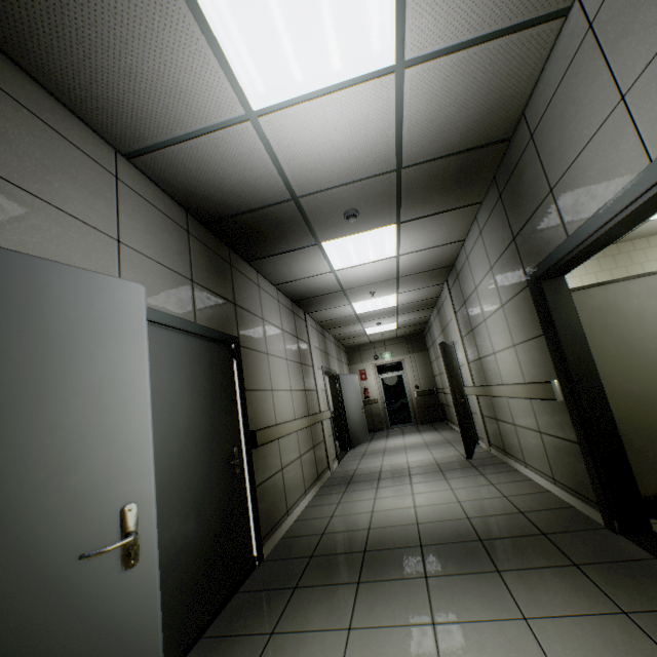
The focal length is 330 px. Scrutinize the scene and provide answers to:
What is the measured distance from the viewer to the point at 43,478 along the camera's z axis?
1095mm

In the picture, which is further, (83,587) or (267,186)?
(267,186)

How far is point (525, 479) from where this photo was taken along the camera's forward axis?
13.5ft

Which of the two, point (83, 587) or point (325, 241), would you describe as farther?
point (325, 241)

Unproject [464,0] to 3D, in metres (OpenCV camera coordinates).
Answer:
(0.73, -1.76, 1.76)

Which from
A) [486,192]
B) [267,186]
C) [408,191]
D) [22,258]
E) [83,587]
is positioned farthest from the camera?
[486,192]

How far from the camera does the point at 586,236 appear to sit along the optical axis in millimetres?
2145

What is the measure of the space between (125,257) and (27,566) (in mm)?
1756

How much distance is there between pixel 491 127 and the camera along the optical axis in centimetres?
270

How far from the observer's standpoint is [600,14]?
1.72 metres

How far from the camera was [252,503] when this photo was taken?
3.14m

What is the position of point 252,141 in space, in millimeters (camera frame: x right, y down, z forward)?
(-565, -1383, 2426)

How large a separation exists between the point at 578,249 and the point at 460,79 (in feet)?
4.66

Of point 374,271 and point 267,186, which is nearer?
point 267,186

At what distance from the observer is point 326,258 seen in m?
4.64

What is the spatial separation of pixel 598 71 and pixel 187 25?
2.21 m

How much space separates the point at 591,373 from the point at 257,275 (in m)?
3.89

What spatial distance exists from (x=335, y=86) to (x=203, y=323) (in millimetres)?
2115

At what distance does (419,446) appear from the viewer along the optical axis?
7.72m

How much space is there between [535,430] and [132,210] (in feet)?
14.7

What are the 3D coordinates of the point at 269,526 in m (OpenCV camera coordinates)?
(-0.62, 2.07, 3.44)

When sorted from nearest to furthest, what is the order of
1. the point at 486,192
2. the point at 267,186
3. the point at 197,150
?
1. the point at 197,150
2. the point at 267,186
3. the point at 486,192

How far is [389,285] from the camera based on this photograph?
20.6 feet
